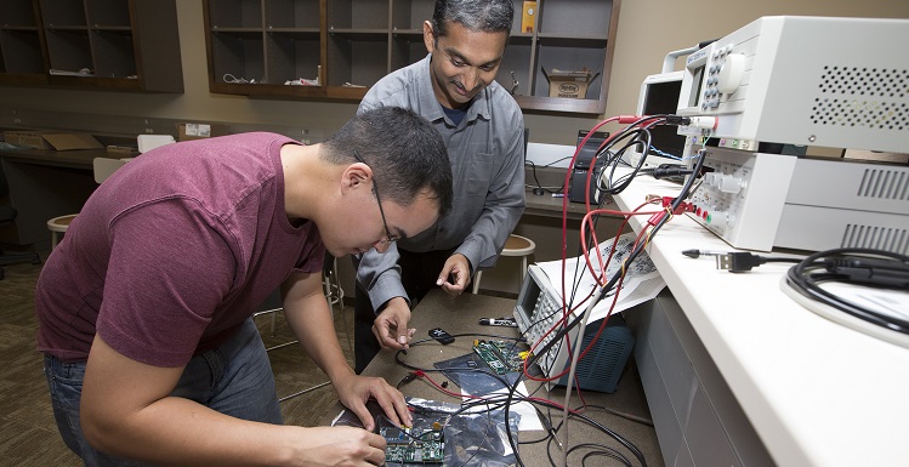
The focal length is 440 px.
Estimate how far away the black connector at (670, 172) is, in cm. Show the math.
Opposite edges: (652, 172), (692, 171)
Real size: about 7.4 cm
Apparent size = sqrt((692 - 652)^2 + (172 - 171)^2) = 40 px
Depth = focal length * real size / apparent size = 440 * 7.4 / 40 = 81.4 cm
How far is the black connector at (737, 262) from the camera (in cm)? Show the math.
Opposite edges: (716, 263), (766, 261)
Real size: about 6.2 cm
Apparent size = sqrt((766 - 716)^2 + (263 - 261)^2) = 50 px
Depth = focal length * real size / apparent size = 440 * 6.2 / 50 = 54.6 cm
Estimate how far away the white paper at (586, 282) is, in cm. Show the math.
Opposite edges: (552, 296), (653, 262)
Real size: about 22.3 cm
Apparent size = sqrt((653 - 552)^2 + (296 - 262)^2) = 107 px
Depth = focal length * real size / apparent size = 440 * 22.3 / 107 = 91.7 cm
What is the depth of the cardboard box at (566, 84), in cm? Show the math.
Opposite edges: (543, 73), (599, 74)
Real size: about 32.3 cm
Apparent size = sqrt((599 - 543)^2 + (74 - 73)^2) = 56 px
Depth = focal length * real size / apparent size = 440 * 32.3 / 56 = 253.8 cm
